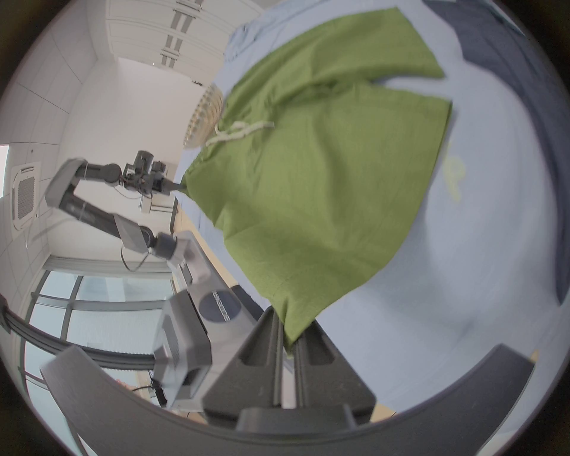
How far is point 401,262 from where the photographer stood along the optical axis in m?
0.105

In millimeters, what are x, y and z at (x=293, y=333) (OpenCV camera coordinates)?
(4, 49, 63)

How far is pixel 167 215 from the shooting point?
2.794m

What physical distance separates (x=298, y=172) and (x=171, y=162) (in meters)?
3.547

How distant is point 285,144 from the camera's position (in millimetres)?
197

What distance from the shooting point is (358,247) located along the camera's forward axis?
0.121m

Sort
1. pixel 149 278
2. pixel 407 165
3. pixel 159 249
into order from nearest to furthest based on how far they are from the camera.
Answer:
pixel 407 165, pixel 159 249, pixel 149 278

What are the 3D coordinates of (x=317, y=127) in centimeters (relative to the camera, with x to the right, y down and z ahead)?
(3.9, -11.8, 15.8)

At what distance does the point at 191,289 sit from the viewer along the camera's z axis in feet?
0.877

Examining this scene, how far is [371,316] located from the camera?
4.51 inches

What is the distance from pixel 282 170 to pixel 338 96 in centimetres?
11.9

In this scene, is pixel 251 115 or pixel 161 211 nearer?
pixel 251 115

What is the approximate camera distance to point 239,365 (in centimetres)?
4.5

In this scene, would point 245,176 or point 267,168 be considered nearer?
point 267,168

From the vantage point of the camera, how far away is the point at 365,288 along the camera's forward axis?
12.3cm

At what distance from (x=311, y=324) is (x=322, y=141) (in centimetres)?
16.8

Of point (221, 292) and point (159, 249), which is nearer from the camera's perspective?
point (221, 292)

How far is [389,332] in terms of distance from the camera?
101mm

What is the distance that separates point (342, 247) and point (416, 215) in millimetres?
68

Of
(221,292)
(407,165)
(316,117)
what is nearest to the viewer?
(407,165)

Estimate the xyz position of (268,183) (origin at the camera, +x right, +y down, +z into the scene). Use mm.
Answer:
(-23, -62, 210)
